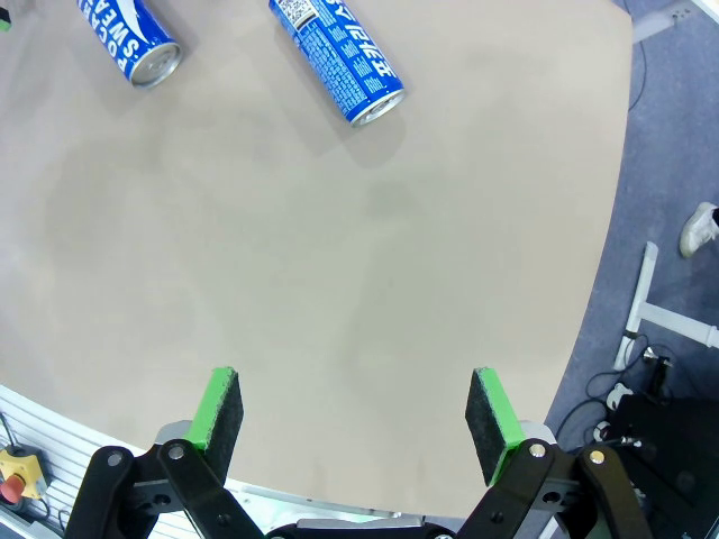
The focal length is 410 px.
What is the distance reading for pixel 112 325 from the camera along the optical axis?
1.093ft

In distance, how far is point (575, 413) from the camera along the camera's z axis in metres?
1.351

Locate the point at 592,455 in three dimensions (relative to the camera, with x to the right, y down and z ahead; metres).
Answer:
(0.059, 0.045, 0.084)

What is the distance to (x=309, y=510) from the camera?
0.383 meters

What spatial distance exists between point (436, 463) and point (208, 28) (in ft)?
1.531

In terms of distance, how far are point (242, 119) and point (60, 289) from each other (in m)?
0.244

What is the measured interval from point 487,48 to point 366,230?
0.204 m

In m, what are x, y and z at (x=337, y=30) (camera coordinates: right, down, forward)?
(-0.017, -0.181, 0.260)

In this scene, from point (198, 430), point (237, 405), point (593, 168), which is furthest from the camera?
point (593, 168)

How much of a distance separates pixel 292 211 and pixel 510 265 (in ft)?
0.645

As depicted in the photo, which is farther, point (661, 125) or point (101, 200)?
point (661, 125)

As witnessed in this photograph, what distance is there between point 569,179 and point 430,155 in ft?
0.451

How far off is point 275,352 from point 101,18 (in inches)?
13.33

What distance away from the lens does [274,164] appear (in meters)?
0.323

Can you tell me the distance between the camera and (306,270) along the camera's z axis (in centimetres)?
33.7

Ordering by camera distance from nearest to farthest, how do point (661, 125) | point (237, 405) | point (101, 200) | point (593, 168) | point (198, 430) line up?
point (198, 430), point (237, 405), point (101, 200), point (593, 168), point (661, 125)

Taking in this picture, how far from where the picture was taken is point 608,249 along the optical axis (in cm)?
125.2

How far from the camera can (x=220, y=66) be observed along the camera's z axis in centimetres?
30.6

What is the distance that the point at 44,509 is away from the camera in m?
0.378

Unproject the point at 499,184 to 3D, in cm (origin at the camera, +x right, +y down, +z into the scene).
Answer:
(12.2, -8.2, 33.7)

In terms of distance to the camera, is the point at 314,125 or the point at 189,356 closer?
the point at 314,125

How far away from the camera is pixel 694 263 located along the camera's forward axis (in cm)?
129.0

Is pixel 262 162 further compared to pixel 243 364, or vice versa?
pixel 243 364
